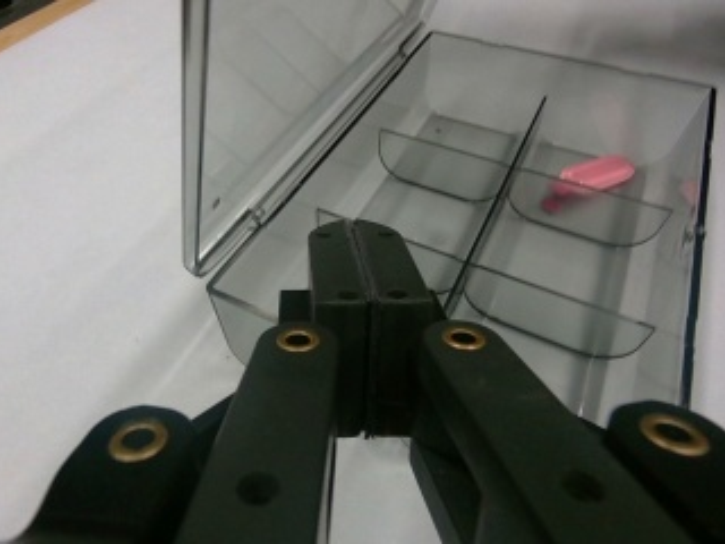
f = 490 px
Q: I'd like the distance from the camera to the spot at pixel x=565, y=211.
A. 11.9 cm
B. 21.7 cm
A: B
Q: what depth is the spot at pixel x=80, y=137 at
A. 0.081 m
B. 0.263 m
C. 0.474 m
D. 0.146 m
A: B
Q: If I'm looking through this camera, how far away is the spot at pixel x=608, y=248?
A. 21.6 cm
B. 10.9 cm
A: A
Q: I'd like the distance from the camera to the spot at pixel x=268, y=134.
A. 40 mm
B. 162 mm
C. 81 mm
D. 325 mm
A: B
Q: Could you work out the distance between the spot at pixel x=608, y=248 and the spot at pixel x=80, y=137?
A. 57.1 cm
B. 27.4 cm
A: B
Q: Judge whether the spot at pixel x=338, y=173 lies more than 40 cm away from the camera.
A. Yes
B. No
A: B
